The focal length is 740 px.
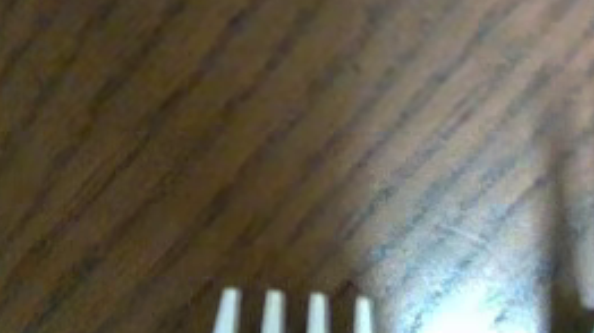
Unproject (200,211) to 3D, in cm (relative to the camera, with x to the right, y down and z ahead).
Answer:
(-1.1, 0.5, 8.3)

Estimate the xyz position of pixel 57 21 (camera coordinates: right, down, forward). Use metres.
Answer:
(-0.025, -0.015, 0.076)

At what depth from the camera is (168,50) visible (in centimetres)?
7.8

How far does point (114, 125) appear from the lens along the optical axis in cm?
8.0

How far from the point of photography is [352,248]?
0.086m

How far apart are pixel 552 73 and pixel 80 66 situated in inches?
1.98

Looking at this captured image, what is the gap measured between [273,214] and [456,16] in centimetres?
2.8

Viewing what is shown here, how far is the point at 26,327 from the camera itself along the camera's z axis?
0.084 metres

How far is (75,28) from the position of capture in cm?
7.7

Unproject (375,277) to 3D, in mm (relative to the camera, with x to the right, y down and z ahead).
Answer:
(9, 13, 88)

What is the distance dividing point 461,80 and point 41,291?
0.053m

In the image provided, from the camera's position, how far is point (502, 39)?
83 millimetres

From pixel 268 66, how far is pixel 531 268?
3.9 centimetres

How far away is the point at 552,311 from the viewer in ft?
0.300

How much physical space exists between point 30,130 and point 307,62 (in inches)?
1.21

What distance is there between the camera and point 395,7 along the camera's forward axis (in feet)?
0.264

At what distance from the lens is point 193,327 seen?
8.6 cm

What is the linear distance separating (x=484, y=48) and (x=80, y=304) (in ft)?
0.174
